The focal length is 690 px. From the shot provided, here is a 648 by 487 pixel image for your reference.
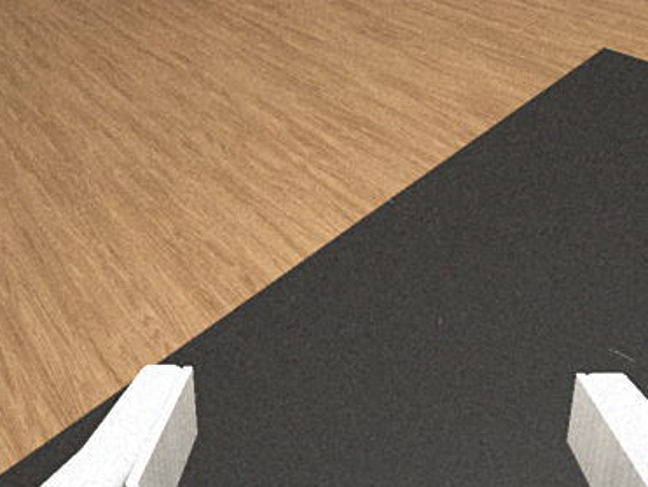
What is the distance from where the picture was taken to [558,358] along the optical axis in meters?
0.41

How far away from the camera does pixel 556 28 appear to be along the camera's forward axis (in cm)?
190.0

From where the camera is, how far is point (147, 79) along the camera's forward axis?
92.14 inches

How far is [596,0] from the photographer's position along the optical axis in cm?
194.6

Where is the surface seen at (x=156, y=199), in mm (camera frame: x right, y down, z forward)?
(-440, -113, 1827)

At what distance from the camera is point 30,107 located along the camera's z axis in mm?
2426

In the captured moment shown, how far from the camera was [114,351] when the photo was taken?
57.73 inches

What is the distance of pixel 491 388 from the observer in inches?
15.93

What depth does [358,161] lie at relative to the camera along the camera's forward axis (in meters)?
1.71

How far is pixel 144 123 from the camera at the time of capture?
7.009 ft

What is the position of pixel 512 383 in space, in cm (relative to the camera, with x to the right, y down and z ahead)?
(11.3, 8.3, 40.3)

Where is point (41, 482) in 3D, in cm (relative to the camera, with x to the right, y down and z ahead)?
(-18.4, 15.6, 44.5)
